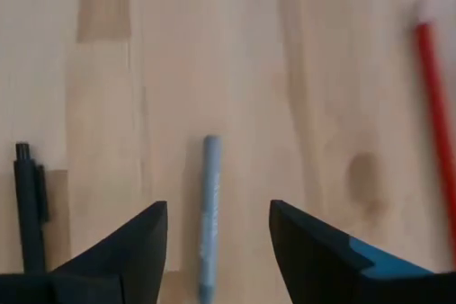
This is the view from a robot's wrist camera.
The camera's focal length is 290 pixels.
Input: Looking at this frame, how far are the fingertips from the red pencil? (Unit: meters) Reply in plain English.
Output: The gap between the jaw tips and the red pencil is about 0.124 metres.
Input: How deep is the black pen relative to the fingertips, in the gripper's pointing direction? (Unit: meters) Reply in plain English.
Output: The axial distance from the jaws to the black pen is 0.028 metres.
Input: How far must the fingertips go to be at the grey crayon? (Unit: meters) Reply in plain English.
Output: Straight-line range from the fingertips to the grey crayon: 0.035 metres.
Input: lateral delta fingertips to the black pen
(Unit: meters) Reply in plain English.
Output: The side-to-side move that centers the gripper on the black pen is 0.091 metres left.
